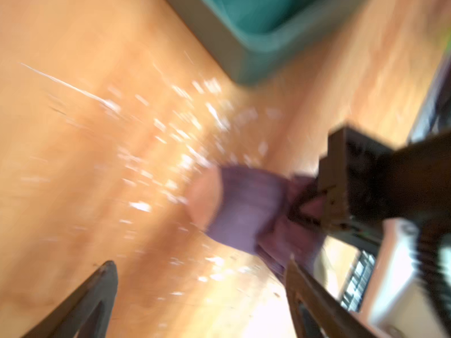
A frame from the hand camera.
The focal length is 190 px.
tool tip to the fabric seen at (x=252, y=225): 13.3 centimetres
